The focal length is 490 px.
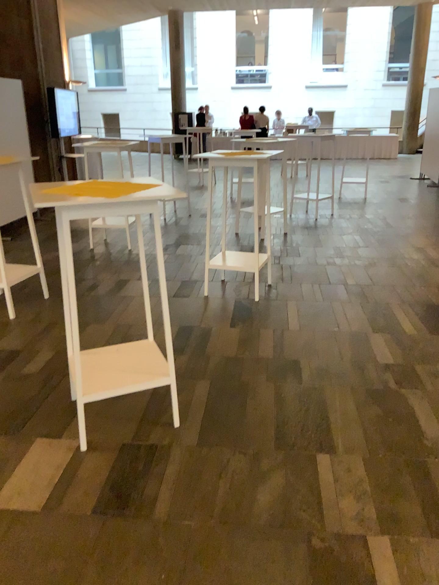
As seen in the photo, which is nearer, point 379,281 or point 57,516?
point 57,516

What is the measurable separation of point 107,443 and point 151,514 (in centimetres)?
53

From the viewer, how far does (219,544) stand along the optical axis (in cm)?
180

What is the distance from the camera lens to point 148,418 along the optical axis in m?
2.55

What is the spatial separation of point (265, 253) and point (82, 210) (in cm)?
227

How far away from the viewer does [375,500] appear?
6.55 feet

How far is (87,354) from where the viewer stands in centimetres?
259

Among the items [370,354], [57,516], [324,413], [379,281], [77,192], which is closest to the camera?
[57,516]

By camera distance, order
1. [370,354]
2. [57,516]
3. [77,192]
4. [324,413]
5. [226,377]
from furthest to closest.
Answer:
[370,354] > [226,377] > [324,413] > [77,192] > [57,516]

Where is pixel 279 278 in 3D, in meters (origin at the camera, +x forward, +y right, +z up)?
(4.63, 0.56, 0.11)

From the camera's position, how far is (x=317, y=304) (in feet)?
13.3

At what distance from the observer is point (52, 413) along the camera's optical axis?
8.48 ft

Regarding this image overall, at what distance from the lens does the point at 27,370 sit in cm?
303

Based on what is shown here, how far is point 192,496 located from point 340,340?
5.71 ft

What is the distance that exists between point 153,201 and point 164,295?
1.42 ft

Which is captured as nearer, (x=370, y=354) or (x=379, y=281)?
(x=370, y=354)

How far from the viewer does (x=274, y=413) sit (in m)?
2.58

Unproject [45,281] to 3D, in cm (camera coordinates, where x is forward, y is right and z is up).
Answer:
(446, -160, 9)

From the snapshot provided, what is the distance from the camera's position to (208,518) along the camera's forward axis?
1.92 metres

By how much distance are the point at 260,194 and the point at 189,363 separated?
5.01 ft

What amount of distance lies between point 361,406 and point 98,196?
1727mm

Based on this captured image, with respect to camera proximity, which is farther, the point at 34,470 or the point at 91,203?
the point at 34,470

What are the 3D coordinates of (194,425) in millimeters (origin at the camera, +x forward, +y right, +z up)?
(2496, -134, -689)
